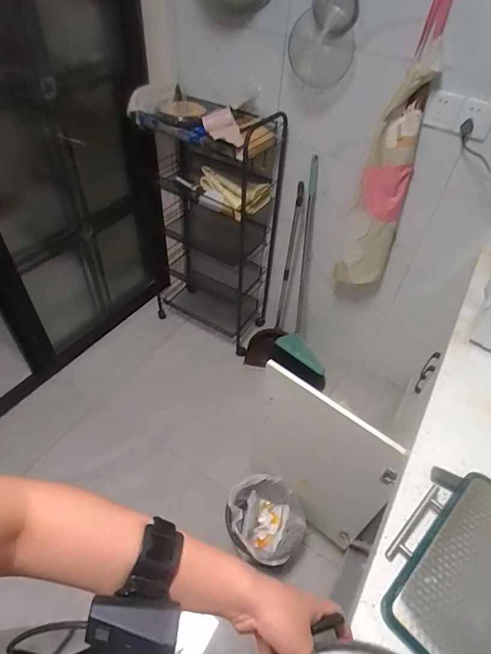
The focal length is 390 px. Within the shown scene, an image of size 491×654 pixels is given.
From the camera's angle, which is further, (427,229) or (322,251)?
(322,251)

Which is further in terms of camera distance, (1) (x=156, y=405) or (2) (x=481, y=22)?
(1) (x=156, y=405)

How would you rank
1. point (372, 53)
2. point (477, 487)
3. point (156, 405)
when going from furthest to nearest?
1. point (156, 405)
2. point (372, 53)
3. point (477, 487)

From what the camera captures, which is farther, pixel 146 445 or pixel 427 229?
pixel 146 445

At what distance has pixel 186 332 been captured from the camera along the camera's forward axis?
75.50 inches

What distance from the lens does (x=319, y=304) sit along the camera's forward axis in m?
1.599

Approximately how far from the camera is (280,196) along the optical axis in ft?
4.831

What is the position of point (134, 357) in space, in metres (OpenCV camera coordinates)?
(-0.527, 0.144, 1.841)

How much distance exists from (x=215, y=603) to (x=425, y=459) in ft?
1.711

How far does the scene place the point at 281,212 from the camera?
1.495 meters

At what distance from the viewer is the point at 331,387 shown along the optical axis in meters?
1.809

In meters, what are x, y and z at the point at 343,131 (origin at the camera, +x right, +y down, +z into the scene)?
(0.314, -0.625, 1.243)

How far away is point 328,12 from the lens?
1.058 metres

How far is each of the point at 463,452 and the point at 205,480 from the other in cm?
93.2

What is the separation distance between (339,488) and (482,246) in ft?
2.889

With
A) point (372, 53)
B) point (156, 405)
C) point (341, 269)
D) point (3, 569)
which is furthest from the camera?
point (156, 405)

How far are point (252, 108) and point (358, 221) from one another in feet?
1.672

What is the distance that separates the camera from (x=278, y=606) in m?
0.345

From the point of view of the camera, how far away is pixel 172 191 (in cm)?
153.8

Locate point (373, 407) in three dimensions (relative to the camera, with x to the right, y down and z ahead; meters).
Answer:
(0.603, 0.380, 1.830)

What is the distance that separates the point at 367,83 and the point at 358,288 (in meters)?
0.673

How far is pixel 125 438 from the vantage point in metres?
1.551

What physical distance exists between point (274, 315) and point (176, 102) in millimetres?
949
